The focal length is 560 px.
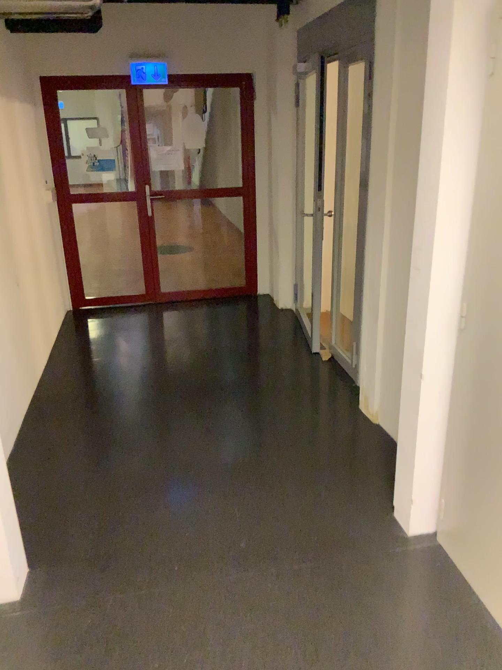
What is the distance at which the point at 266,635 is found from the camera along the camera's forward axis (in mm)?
1842

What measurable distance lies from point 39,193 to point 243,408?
2162mm

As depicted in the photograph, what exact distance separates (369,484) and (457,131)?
160cm

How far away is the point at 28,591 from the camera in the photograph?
204 centimetres

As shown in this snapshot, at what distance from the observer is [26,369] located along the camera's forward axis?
3.47 metres

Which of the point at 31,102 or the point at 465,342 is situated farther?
the point at 31,102

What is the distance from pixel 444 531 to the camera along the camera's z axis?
213cm

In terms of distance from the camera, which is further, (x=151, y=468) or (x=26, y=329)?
(x=26, y=329)

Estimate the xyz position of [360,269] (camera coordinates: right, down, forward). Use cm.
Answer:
(73, -38, 369)

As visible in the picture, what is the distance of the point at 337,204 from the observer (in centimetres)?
390

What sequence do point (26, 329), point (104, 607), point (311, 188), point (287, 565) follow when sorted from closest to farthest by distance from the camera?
1. point (104, 607)
2. point (287, 565)
3. point (26, 329)
4. point (311, 188)

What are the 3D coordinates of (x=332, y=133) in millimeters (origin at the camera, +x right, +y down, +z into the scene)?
(565, -1334, 3828)

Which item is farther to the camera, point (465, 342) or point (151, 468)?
point (151, 468)

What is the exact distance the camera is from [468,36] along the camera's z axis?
1.70 meters

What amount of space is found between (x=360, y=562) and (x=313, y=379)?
5.75 ft

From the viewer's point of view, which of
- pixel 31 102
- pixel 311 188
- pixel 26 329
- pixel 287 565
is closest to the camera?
pixel 287 565

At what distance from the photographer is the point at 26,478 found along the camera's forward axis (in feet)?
8.98

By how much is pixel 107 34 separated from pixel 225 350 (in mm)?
2555

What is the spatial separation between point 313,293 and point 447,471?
2527mm

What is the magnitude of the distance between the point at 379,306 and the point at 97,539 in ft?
5.87

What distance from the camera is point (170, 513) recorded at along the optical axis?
2.45 m

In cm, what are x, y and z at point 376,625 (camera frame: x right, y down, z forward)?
(42, 99, 186)

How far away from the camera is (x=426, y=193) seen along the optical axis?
6.11ft
